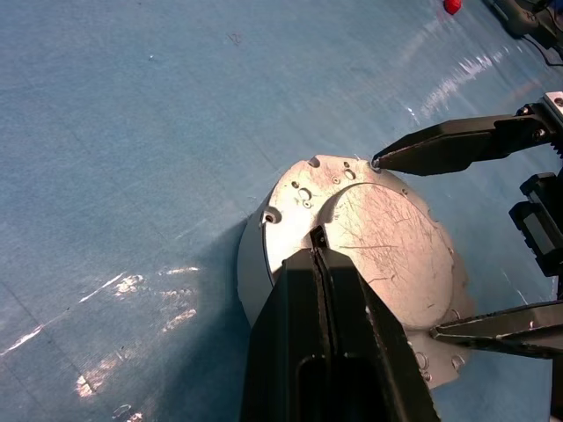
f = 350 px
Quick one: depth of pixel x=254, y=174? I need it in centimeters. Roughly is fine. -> approx. 17 centimeters
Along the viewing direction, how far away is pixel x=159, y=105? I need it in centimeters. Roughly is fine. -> approx. 16 centimeters
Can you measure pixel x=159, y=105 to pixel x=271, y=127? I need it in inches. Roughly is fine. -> approx. 2 inches
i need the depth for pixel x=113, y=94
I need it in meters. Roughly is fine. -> approx. 0.15 meters
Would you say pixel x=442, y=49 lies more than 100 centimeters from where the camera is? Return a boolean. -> false
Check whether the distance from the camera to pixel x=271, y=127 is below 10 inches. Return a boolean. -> true
